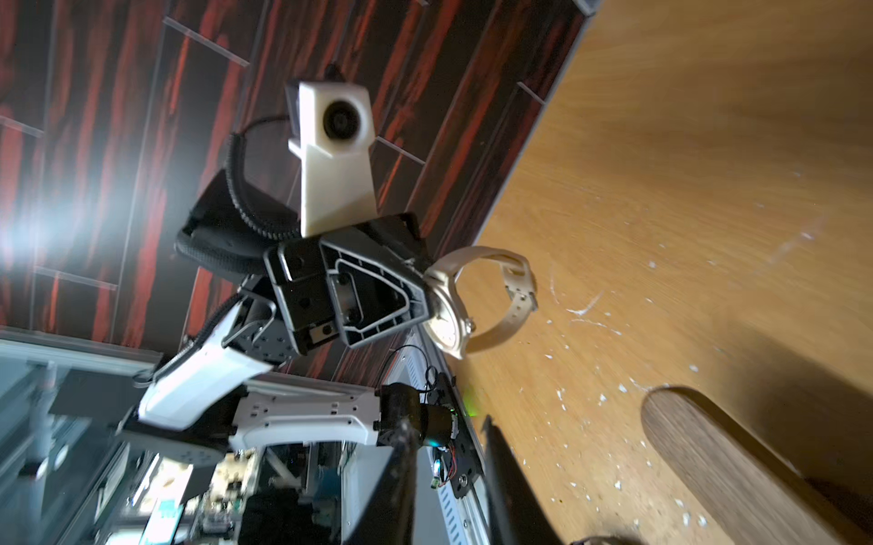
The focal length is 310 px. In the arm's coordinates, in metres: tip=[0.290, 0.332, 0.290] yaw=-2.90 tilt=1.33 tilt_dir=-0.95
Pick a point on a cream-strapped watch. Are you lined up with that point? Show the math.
Cream-strapped watch: at (441, 330)
Spot straight below the gripper: (721, 484)
Gap right in the image ~ -0.015 m
Gap up in the image ~ 0.046 m
Image right, in the arm's axes = (cos(yaw), sin(yaw)) = (cos(-2.90), sin(-2.90)) = (-0.971, -0.239)
Image up, in the arm's axes = (-sin(yaw), cos(yaw)) = (0.239, -0.971)
Move = gap right * image right + gap up * image up = -0.015 * (-0.971, -0.239) + 0.046 * (0.239, -0.971) = (0.026, -0.041) m
Goal = tip + move = (0.290, 0.332) + (0.026, -0.041) = (0.316, 0.291) m
Distance to move = sqrt(0.026**2 + (-0.041)**2) = 0.049 m
Lined up (within 0.02 m)? 0.049 >= 0.02, so no
